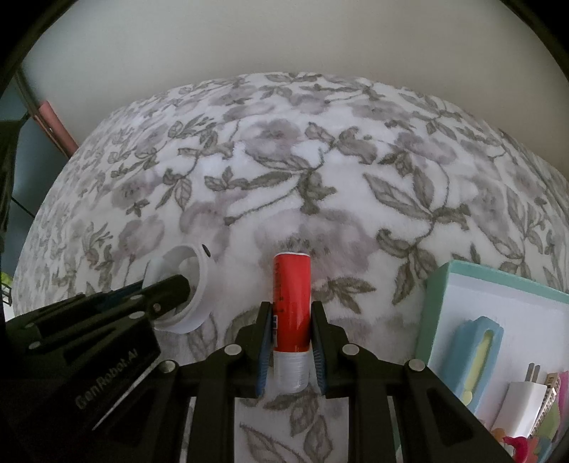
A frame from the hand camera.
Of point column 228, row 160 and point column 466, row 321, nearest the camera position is point column 466, row 321.
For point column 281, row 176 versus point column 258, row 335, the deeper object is point column 281, row 176.
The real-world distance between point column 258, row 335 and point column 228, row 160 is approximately 163 mm.
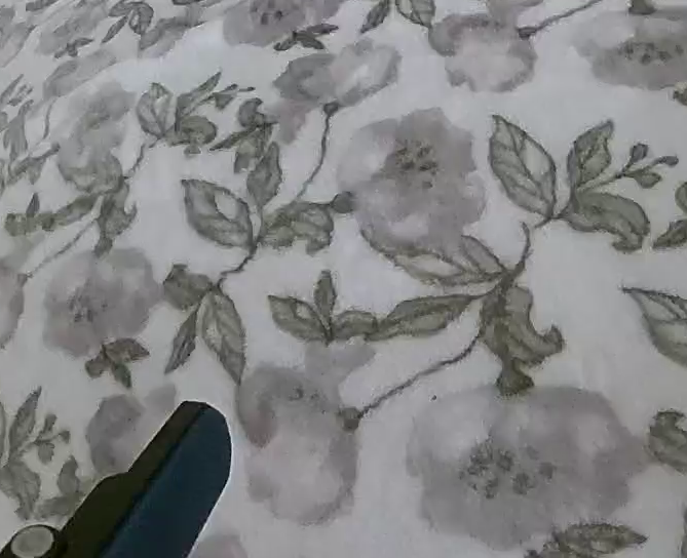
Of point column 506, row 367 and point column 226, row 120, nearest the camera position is point column 506, row 367.
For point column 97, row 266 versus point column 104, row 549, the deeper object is point column 97, row 266.
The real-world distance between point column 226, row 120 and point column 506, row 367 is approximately 192 mm.
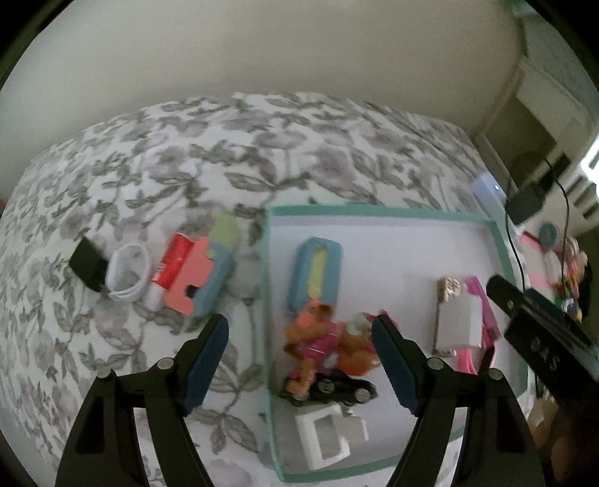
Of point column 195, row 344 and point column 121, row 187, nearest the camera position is point column 195, row 344.
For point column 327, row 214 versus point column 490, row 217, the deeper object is point column 490, row 217.
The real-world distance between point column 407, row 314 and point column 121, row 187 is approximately 373 mm.
